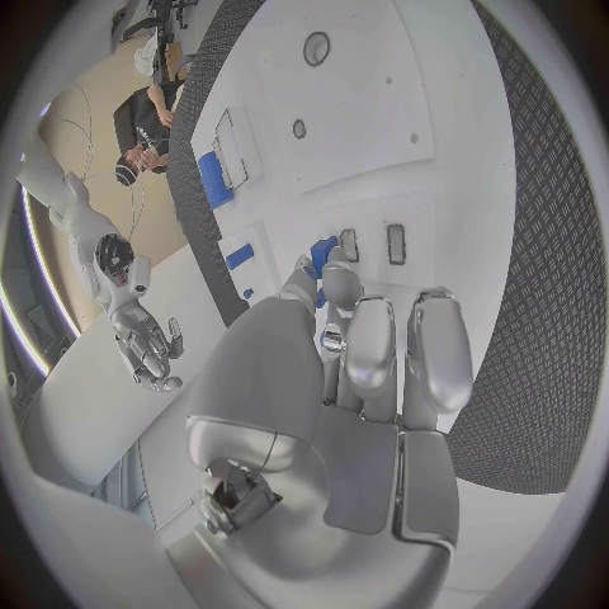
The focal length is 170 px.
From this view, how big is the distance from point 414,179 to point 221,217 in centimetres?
28.9

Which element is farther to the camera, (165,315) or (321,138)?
(165,315)

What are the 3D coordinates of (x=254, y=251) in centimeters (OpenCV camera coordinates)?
(-7.0, -6.0, 21.8)

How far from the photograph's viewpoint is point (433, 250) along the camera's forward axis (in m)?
0.09

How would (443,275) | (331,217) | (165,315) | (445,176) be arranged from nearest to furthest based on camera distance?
(445,176) → (443,275) → (331,217) → (165,315)

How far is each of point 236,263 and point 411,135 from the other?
20.2cm

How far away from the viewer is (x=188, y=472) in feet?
2.62

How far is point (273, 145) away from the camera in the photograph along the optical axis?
131mm

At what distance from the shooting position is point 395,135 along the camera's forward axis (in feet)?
0.23

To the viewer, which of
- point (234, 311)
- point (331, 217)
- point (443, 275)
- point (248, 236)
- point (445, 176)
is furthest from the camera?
point (234, 311)

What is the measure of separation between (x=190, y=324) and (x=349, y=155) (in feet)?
5.72

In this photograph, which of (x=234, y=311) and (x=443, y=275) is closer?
(x=443, y=275)

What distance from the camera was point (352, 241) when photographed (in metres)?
0.12

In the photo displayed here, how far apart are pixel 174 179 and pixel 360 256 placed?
0.57 m

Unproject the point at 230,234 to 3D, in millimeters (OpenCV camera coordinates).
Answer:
(-130, -101, 265)

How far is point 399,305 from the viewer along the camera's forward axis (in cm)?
13.0

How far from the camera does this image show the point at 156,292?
1139 mm

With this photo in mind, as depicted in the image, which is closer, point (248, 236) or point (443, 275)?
point (443, 275)

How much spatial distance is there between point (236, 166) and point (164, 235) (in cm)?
162.4

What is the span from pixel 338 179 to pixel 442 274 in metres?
0.09

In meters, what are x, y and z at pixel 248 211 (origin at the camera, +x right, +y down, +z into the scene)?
(-0.077, -0.102, 0.204)

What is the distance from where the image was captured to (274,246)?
20.2 cm

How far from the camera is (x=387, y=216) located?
3.85 inches
